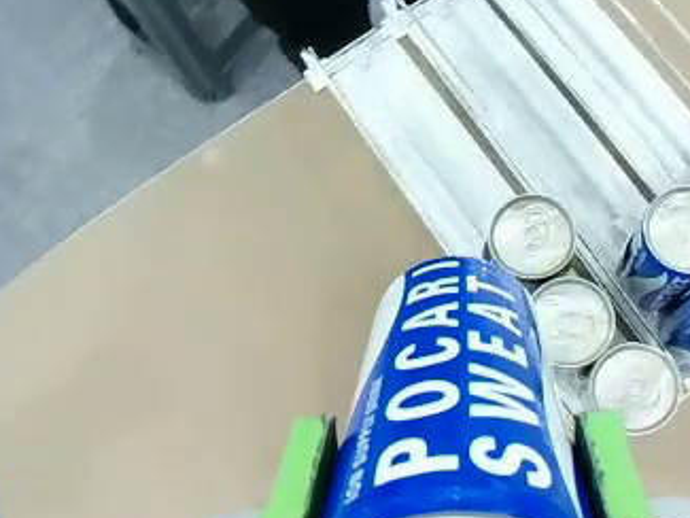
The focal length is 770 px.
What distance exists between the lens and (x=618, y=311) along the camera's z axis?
498 millimetres

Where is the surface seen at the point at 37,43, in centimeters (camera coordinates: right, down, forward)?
(-81.1, -53.8, 182.2)

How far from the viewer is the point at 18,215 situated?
5.618 feet

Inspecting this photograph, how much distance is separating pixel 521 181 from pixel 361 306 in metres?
0.15

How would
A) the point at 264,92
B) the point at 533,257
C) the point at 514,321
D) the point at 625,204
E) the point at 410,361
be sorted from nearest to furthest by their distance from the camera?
1. the point at 410,361
2. the point at 514,321
3. the point at 533,257
4. the point at 625,204
5. the point at 264,92

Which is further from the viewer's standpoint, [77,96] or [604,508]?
[77,96]

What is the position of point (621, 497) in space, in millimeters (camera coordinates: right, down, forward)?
(49, 45, 129)

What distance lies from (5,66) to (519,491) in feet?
6.60

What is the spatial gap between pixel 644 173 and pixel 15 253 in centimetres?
152.6

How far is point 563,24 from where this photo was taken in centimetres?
58.2

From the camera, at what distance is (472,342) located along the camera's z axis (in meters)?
0.17

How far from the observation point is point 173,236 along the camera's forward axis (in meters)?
0.62

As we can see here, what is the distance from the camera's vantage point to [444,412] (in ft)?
0.47

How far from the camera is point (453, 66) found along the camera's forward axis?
23.41 inches

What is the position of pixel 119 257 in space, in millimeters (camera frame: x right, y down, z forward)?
(-192, 1, 633)

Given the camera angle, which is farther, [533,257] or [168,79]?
[168,79]

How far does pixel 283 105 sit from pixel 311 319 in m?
0.18

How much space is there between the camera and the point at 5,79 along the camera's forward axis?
1817 mm

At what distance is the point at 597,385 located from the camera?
40.5 centimetres

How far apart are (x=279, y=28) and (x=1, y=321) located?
465 millimetres

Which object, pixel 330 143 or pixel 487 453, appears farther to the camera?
pixel 330 143

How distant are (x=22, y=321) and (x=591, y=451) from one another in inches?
23.80

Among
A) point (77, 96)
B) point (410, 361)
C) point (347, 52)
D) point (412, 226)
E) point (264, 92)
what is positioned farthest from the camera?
point (77, 96)
